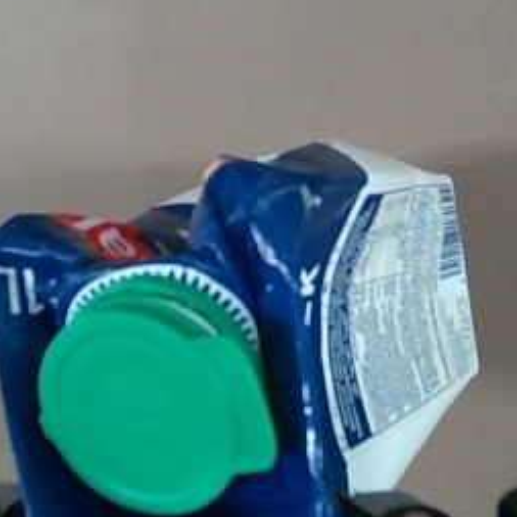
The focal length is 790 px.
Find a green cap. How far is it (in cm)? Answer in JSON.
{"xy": [156, 411], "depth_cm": 9.9}
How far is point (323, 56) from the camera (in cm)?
33.0
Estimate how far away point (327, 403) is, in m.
0.113
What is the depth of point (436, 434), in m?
0.347
